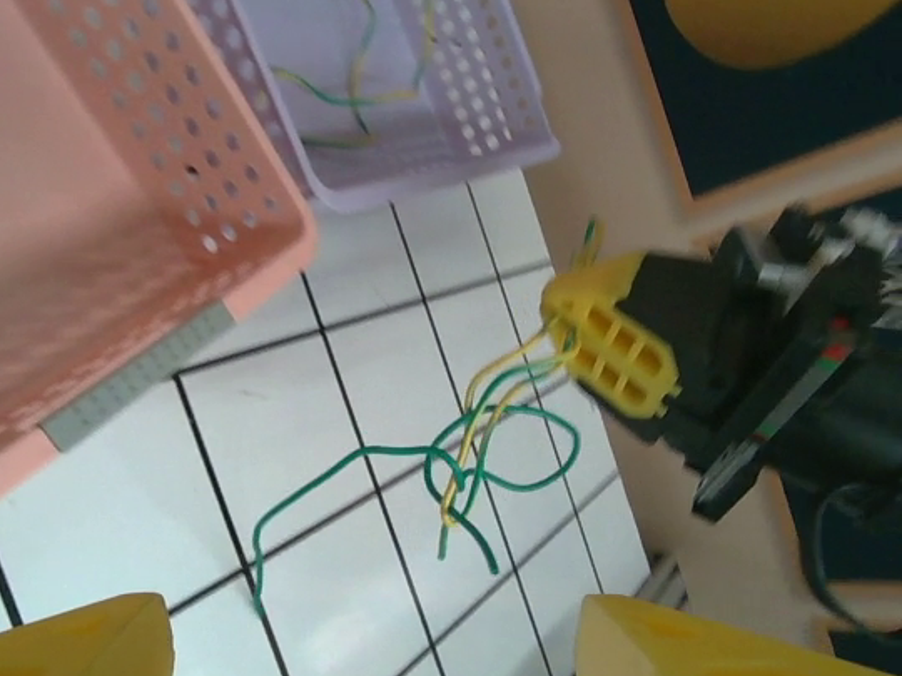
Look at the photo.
Prompt: Please give the three-axis offset from the jaws to the salmon-pink perforated plastic basket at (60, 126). (in millimeters) Answer in a sentence.
Response: Along the gripper's own axes, the salmon-pink perforated plastic basket is offset from the fingertips by 139 millimetres to the left, 45 millimetres up and 247 millimetres forward.

Prompt: Compared with the jaws, is the grey strip at (94, 406) on the left or the right? Answer in a sentence.
Response: Measured against the claw, the grey strip at (94, 406) lies left.

Prompt: I'd like the distance from the camera to the grey strip at (94, 406). (in millimeters) Answer in a sentence.
Response: As far as I can tell, the grey strip at (94, 406) is 201 millimetres from the camera.

